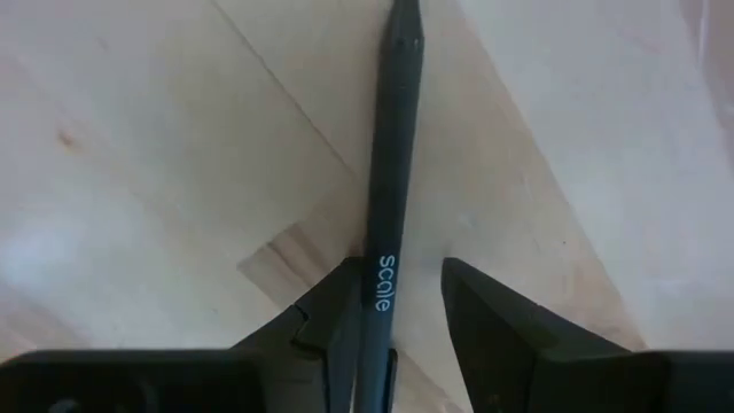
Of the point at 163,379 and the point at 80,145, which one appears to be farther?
the point at 80,145

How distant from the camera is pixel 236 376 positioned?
0.116 feet

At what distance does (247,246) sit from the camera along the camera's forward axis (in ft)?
0.337

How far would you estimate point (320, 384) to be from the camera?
0.180 ft

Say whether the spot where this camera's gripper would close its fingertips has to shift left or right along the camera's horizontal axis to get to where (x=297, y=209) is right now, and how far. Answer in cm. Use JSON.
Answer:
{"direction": "left", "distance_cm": 2.9}

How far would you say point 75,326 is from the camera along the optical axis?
10.9 centimetres

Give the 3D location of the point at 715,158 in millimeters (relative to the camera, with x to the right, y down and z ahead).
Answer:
(98, -14, 105)

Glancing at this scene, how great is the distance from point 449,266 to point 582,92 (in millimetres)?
56

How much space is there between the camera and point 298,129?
91mm

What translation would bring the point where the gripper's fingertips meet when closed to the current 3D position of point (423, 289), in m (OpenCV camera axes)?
(0.006, 0.006, 0.005)

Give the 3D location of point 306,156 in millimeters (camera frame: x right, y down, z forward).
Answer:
(-16, -13, 94)

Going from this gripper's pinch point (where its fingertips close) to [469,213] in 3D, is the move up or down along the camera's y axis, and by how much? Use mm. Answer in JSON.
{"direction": "up", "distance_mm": 17}

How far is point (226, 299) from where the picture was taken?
0.359 ft

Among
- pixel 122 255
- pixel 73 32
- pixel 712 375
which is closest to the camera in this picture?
pixel 712 375

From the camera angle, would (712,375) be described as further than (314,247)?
No

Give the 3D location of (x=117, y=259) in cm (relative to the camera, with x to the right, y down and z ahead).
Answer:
(-6.9, 1.4, 10.1)

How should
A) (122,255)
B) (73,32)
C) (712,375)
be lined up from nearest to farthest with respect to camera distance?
(712,375) < (73,32) < (122,255)

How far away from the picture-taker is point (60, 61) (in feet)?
0.265

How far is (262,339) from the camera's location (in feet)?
0.202

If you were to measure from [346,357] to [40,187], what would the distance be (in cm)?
8.6

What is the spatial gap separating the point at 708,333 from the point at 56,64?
213 mm

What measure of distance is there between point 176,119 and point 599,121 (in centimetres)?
10.7

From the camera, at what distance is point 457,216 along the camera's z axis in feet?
0.344

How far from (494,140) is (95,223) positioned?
106 mm

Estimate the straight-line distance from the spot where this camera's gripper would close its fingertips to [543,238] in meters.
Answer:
0.043

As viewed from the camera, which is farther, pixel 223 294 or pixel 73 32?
pixel 223 294

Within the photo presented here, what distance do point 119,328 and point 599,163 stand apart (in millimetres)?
146
